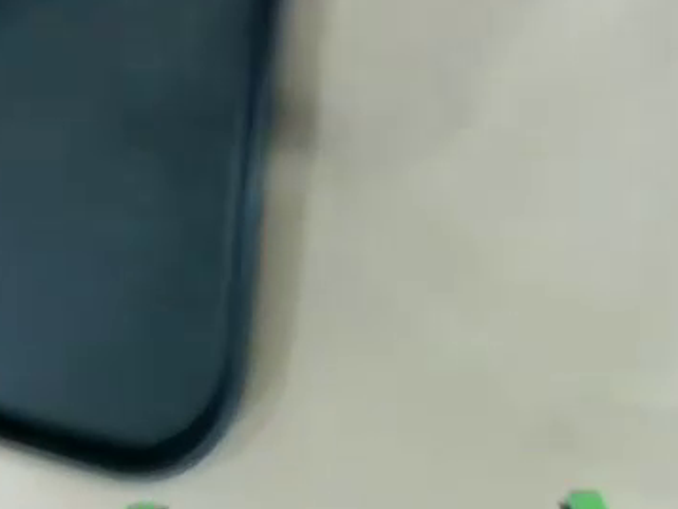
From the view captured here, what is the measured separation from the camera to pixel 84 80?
262 millimetres

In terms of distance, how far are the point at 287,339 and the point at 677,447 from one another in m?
0.150

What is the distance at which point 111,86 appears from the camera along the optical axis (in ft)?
0.849

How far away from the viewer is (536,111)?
0.733 feet

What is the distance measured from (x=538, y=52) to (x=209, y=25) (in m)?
0.119

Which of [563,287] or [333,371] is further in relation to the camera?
[333,371]

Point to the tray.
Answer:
(46, 141)

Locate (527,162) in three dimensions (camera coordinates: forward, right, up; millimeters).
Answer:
(226, 63, 32)

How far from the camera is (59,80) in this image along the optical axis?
26.5 centimetres

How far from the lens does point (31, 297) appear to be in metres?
0.279

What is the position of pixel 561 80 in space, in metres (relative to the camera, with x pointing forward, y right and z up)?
(0.220, 0.074, 0.060)

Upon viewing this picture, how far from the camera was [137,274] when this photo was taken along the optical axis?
26.4 centimetres

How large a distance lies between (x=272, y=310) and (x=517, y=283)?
0.295 feet

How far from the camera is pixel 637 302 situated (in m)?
0.221

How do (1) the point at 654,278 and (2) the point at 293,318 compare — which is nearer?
(1) the point at 654,278

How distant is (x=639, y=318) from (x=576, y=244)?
0.112ft

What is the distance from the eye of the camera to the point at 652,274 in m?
0.219

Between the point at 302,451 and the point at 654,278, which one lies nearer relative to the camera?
the point at 654,278
